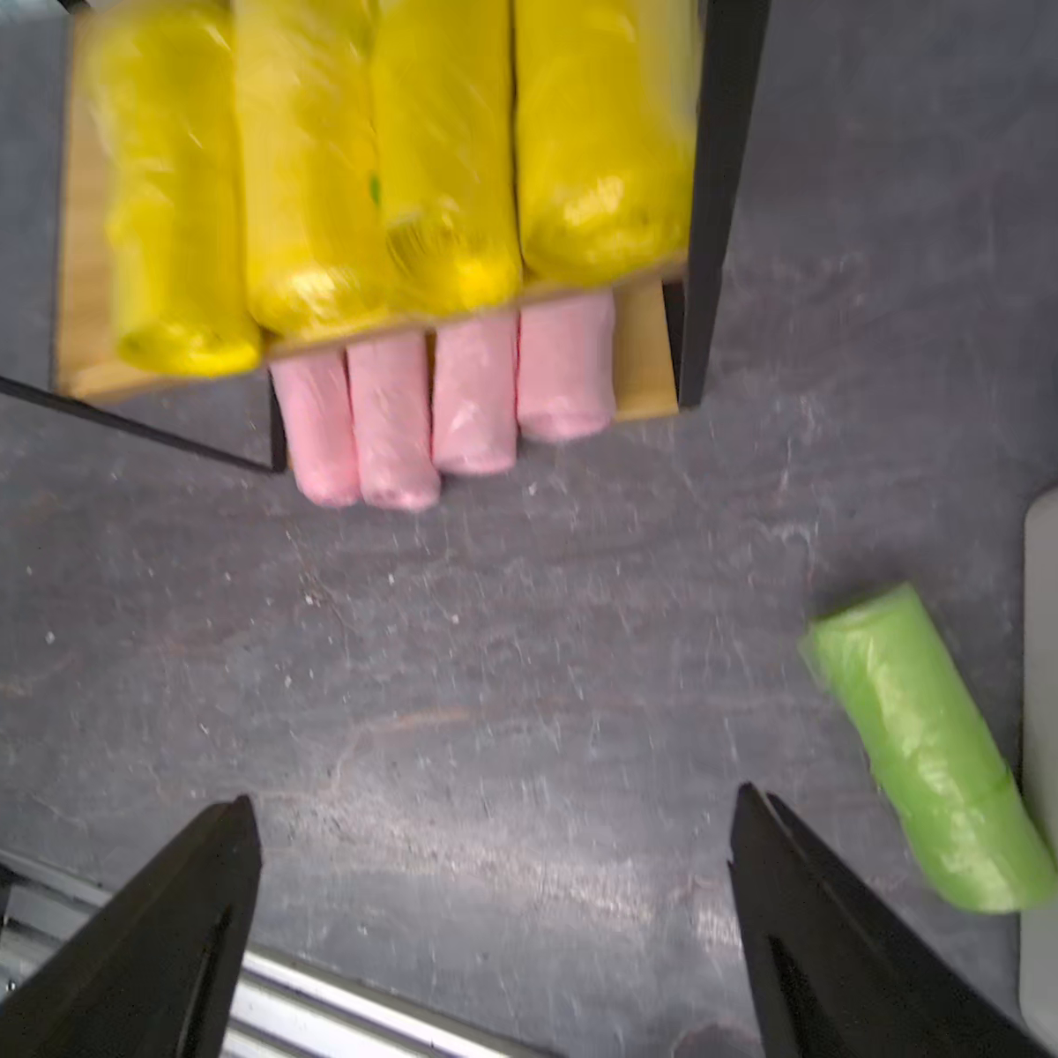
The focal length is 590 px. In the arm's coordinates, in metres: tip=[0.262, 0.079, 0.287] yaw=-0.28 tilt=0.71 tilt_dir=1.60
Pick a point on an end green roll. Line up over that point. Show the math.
End green roll: pixel (877, 655)
Spot straight below the gripper: (604, 699)
Gap right in the picture ≈ 0.134 m
Gap up in the picture ≈ 0.027 m
Picture right, in the arm's axes = (cos(yaw), sin(yaw)) = (cos(-0.28), sin(-0.28)) = (0.961, -0.276)
Picture up, in the arm's axes = (-sin(yaw), cos(yaw)) = (0.276, 0.961)
Move = gap right · picture right + gap up · picture up = 0.134 · (0.961, -0.276) + 0.027 · (0.276, 0.961) = (0.136, -0.011) m
Target = tip + move = (0.262, 0.079) + (0.136, -0.011) = (0.398, 0.068) m
Length of the move = √(0.136² + (-0.011)²) = 0.136 m
Already lined up (within 0.02 m)? 0.136 ≥ 0.02, so no
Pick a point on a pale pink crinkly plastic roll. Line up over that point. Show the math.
Pale pink crinkly plastic roll: pixel (472, 346)
Spot straight below the gripper: (604, 699)
Gap right in the picture ≈ -0.068 m
Gap up in the picture ≈ 0.192 m
Picture right, in the arm's axes = (cos(yaw), sin(yaw)) = (cos(-0.28), sin(-0.28)) = (0.961, -0.276)
Picture up, in the arm's axes = (-sin(yaw), cos(yaw)) = (0.276, 0.961)
Move = gap right · picture right + gap up · picture up = -0.068 · (0.961, -0.276) + 0.192 · (0.276, 0.961) = (-0.012, 0.203) m
Target = tip + move = (0.262, 0.079) + (-0.012, 0.203) = (0.250, 0.282) m
Length of the move = √((-0.012)² + 0.203²) = 0.203 m
Already lined up (within 0.02 m)? 0.203 ≥ 0.02, so no
